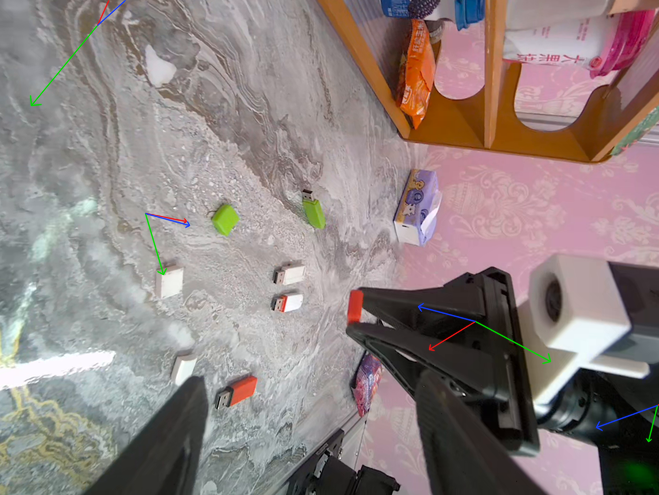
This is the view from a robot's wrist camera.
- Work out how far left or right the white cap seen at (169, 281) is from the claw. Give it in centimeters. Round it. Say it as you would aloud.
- left by ten centimetres
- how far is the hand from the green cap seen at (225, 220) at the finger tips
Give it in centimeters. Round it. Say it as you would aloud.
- seventeen centimetres
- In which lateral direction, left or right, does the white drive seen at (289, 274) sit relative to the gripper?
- left
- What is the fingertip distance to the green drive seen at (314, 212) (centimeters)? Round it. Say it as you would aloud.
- twenty-seven centimetres
